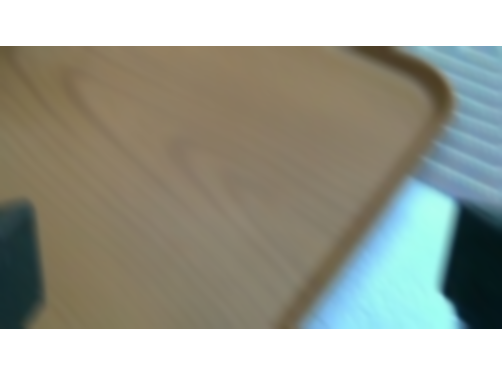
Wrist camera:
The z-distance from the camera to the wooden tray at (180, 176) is 22 centimeters.
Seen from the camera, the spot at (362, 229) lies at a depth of 20 centimeters.
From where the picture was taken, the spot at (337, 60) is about 26 centimeters away.
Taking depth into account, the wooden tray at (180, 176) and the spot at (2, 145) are 11 centimeters apart.
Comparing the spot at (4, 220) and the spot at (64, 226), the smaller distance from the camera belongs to the spot at (4, 220).
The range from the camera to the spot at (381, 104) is 24 centimeters.
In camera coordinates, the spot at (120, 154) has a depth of 23 centimeters.
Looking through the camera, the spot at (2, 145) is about 24 centimeters away.
